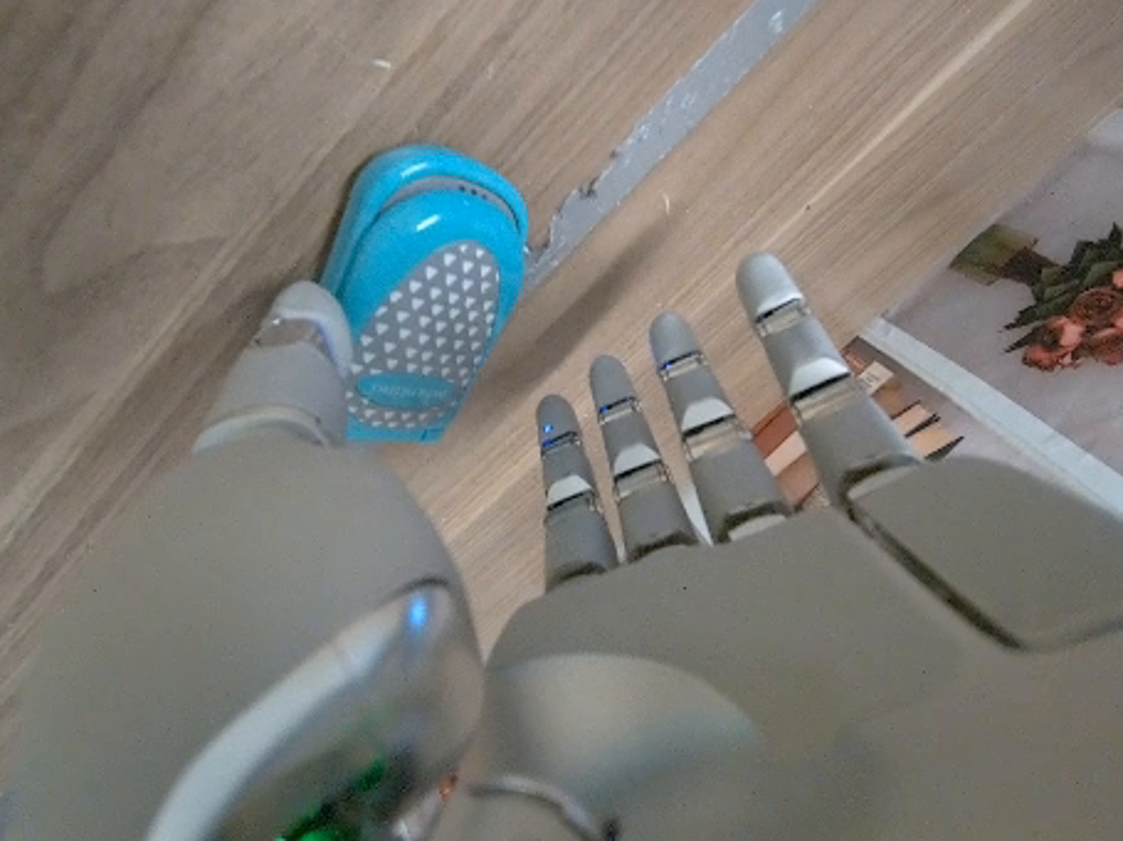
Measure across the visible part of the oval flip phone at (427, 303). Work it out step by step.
Real size ≈ 5.1 cm
Endpoints: (325, 270), (503, 329)
Size in the image = √((503 − 325)² + (329 − 270)²) = 188 px
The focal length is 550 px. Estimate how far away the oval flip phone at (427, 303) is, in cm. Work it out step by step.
Distance = focal length × real size / size in the image = 550 × 5.1 / 188 = 14.9 cm
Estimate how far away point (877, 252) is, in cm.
32.6
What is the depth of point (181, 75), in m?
0.12
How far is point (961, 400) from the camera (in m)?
0.34
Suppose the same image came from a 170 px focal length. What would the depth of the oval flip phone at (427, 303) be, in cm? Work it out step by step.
Distance = focal length × real size / size in the image = 170 × 5.1 / 188 = 4.6 cm
